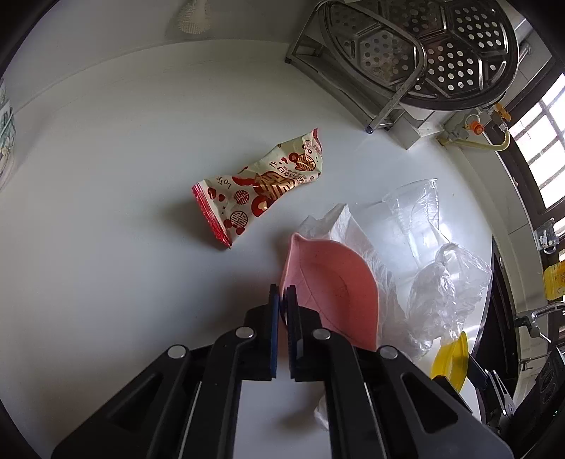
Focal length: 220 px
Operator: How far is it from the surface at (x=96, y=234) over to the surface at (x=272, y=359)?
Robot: 14.2 centimeters
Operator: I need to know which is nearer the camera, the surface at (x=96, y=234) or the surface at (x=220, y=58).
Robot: the surface at (x=96, y=234)
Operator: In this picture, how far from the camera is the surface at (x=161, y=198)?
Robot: 13.9 centimeters
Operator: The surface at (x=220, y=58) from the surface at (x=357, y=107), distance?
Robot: 22.7 centimeters
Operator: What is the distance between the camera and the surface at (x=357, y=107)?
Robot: 27.4 centimeters
